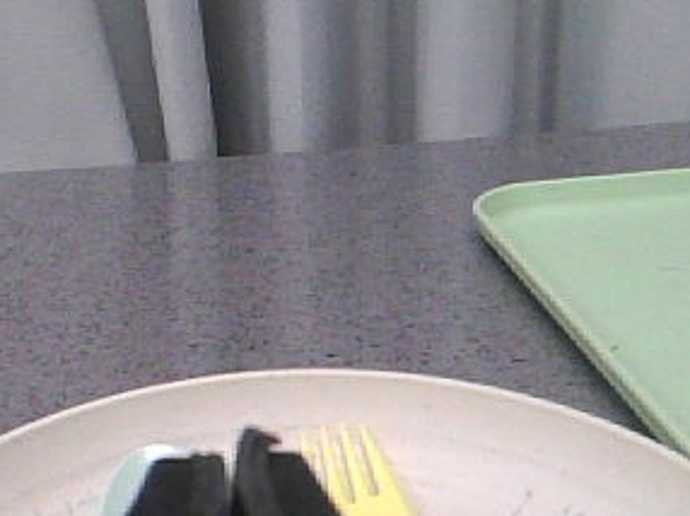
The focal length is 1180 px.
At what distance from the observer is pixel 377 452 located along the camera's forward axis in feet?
1.008

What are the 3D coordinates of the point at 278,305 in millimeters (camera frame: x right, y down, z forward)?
(-25, 17, 439)

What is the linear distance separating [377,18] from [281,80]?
0.207 feet

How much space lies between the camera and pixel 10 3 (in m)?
0.601

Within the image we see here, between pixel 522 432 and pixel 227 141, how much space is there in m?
0.396

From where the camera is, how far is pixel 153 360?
396 mm

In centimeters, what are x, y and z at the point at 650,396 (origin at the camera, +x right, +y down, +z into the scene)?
(8.2, 3.8, 33.3)

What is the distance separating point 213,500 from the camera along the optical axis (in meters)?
0.109

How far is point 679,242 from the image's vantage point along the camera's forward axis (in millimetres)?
479

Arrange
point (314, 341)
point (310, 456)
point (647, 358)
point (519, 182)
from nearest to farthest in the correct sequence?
1. point (310, 456)
2. point (647, 358)
3. point (314, 341)
4. point (519, 182)

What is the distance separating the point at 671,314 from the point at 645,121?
28.8cm

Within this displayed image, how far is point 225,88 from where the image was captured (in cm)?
65.4

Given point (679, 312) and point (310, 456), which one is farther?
point (679, 312)

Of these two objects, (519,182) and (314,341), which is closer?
(314,341)

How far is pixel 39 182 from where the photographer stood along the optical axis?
60.6 centimetres

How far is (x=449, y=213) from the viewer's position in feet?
1.755

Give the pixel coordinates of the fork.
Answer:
(382, 505)

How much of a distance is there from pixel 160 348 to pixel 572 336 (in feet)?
0.449
